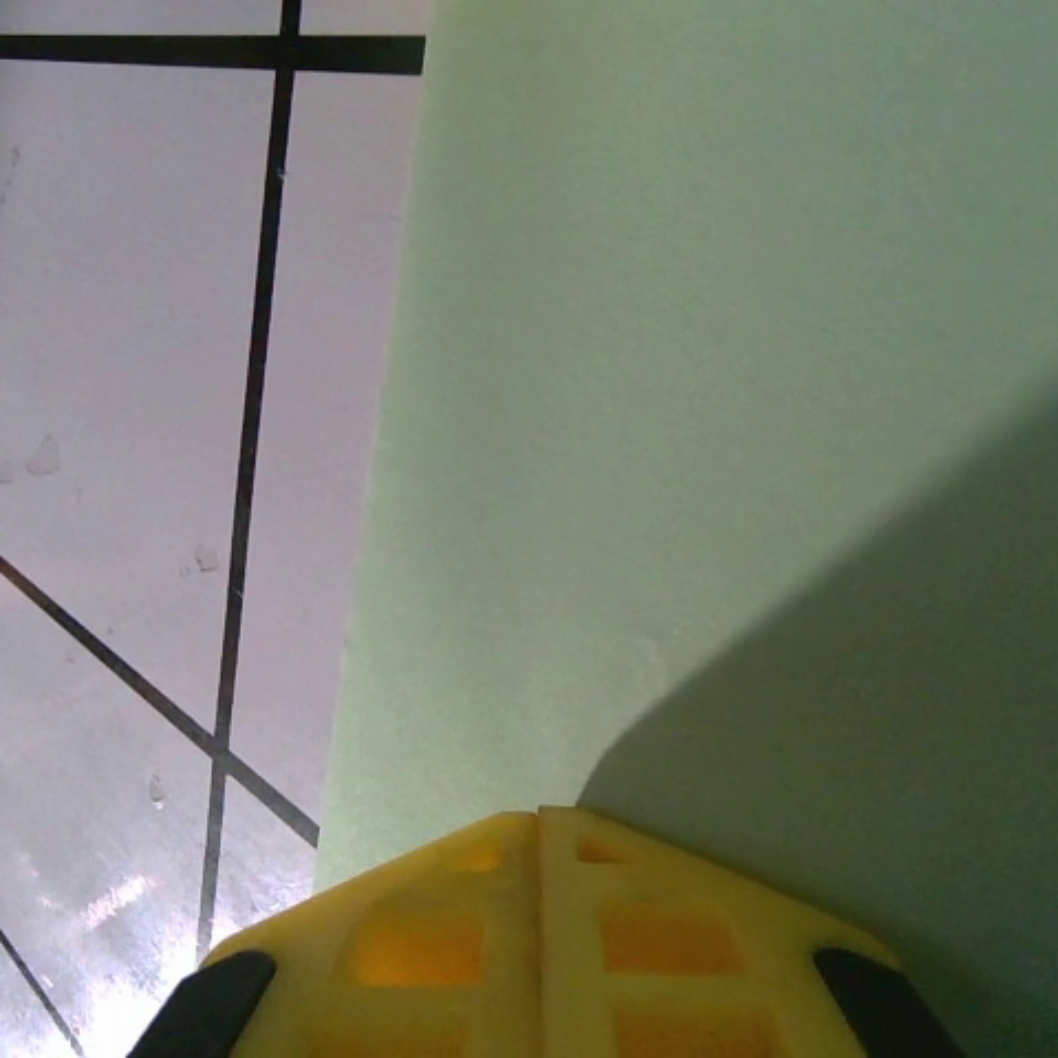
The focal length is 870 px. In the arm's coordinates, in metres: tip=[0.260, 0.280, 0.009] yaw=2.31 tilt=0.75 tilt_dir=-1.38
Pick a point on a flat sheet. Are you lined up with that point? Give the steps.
Flat sheet: pixel (697, 331)
Where the gripper would land if it went straight down: (552, 851)
Error right in the image ≈ 0.019 m
Error up in the image ≈ 0.053 m
Image right, in the arm's axes = (cos(yaw), sin(yaw)) = (cos(2.31), sin(2.31)) = (-0.674, 0.739)
Image up, in the arm's axes = (-sin(yaw), cos(yaw)) = (-0.739, -0.674)
Move = error right × image right + error up × image up = 0.019 × (-0.674, 0.739) + 0.053 × (-0.739, -0.674) = (-0.052, -0.022) m
Target = tip + move = (0.260, 0.280) + (-0.052, -0.022) = (0.208, 0.258) m
Distance to move = √((-0.052)² + (-0.022)²) = 0.056 m
Lined up (within 0.02 m)? 0.056 ≥ 0.02, so no
